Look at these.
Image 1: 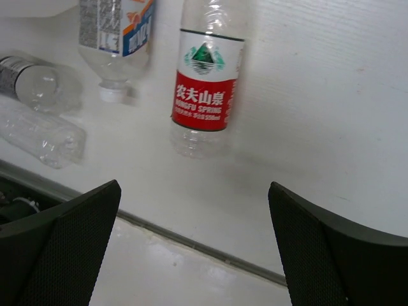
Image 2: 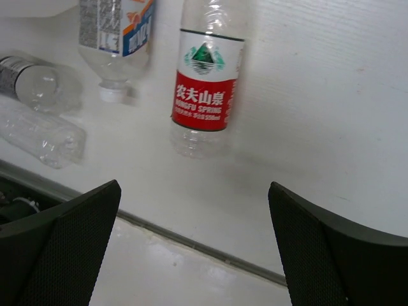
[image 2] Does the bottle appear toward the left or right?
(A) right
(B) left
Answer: B
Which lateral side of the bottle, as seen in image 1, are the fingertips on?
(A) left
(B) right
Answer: B
